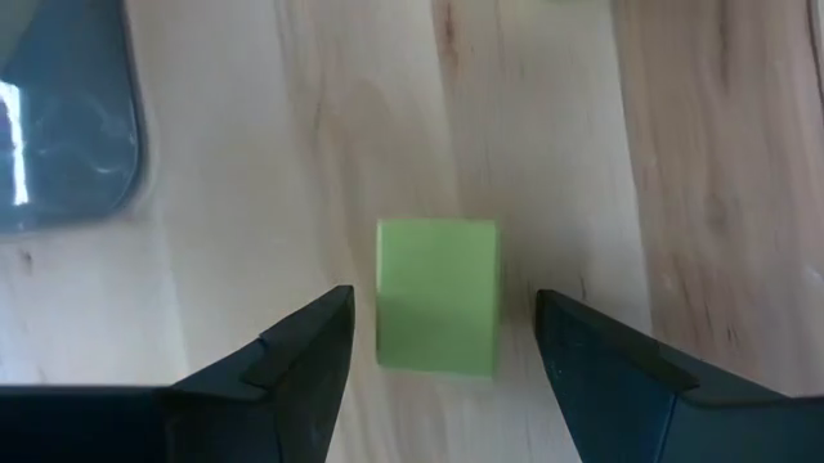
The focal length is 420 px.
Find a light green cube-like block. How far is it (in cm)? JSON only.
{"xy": [438, 299], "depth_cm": 9.5}
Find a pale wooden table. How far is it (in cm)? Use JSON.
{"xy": [721, 153], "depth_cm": 10.0}
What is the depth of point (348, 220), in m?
0.118
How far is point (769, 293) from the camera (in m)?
0.100
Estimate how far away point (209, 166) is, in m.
0.125
